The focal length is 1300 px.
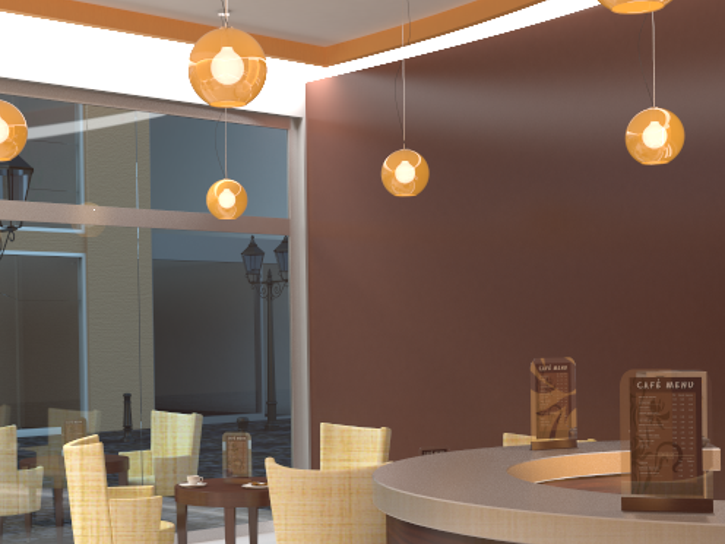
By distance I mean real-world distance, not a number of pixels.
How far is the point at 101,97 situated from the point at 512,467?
18.8ft

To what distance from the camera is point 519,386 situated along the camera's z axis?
9.29 metres

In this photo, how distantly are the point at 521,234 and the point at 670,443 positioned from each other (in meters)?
5.60

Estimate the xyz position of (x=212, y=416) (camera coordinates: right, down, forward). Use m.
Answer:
(-1.21, 1.16, 10.40)

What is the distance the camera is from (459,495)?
13.8ft

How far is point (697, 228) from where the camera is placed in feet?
26.1

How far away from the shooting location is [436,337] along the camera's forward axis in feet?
32.7

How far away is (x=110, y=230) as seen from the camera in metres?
9.82

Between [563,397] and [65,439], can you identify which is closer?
[563,397]

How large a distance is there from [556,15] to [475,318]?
7.33 ft

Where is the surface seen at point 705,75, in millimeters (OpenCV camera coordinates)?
(2044, -1168, 7924)

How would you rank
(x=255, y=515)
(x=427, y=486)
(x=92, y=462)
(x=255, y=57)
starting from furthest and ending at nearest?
1. (x=255, y=515)
2. (x=92, y=462)
3. (x=255, y=57)
4. (x=427, y=486)

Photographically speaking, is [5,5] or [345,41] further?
[345,41]

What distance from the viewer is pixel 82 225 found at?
9653 millimetres

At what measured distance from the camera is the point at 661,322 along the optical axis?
26.9 ft

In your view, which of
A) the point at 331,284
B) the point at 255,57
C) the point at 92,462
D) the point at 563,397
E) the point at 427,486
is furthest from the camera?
the point at 331,284

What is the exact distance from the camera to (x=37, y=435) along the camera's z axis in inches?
366

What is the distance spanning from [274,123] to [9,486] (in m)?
3.80

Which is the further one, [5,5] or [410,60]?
[410,60]

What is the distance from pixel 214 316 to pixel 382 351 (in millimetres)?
1390

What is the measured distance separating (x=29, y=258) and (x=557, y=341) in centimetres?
381

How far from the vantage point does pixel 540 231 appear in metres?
9.17

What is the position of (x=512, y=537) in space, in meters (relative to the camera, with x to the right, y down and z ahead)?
(0.45, 0.79, 3.85)
